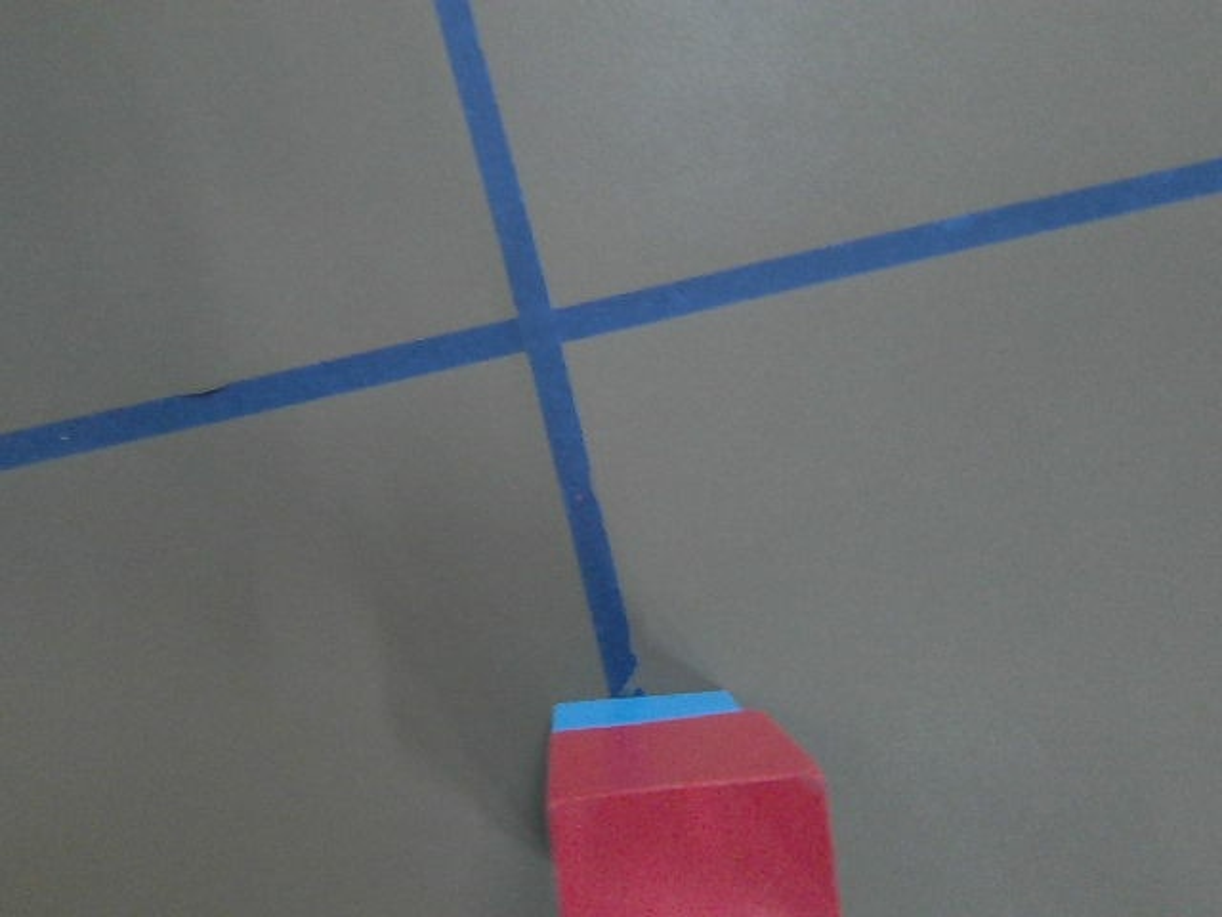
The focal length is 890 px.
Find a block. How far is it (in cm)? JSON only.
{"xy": [684, 807], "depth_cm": 15.9}
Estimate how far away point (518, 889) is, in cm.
24.8
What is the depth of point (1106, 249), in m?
0.26
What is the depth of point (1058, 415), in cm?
25.7
